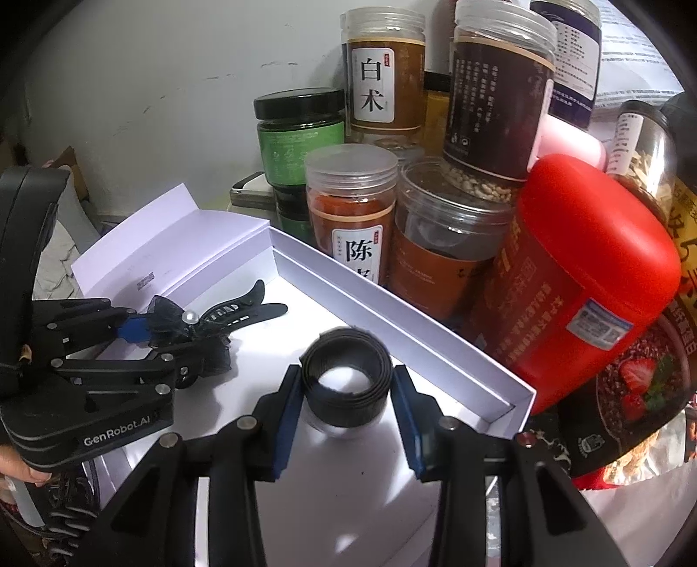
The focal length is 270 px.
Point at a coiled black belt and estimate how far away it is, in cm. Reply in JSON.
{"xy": [352, 347], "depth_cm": 12.6}
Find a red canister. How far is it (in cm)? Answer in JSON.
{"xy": [567, 231], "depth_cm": 7.4}
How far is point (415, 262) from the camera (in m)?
0.170
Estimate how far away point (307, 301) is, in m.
0.225
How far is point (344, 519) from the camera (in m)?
0.119
